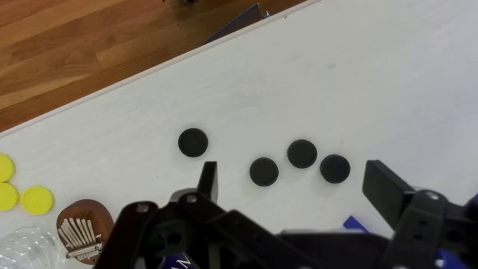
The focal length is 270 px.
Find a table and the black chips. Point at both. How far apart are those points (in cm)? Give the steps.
Table: pixel (242, 90), depth ≈ 28.5 cm
Black chips: pixel (301, 153), depth ≈ 28.9 cm
Offset across the image ≈ 9.1 cm
Depth offset = 28.9 - 28.5 = 0.4 cm
Straight-line distance = √(offset across the image² + depth offset²) = √(9.1² + 0.4²) = 9.1 cm
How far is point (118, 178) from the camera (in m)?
0.299
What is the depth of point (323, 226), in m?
0.308
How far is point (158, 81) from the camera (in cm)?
28.4
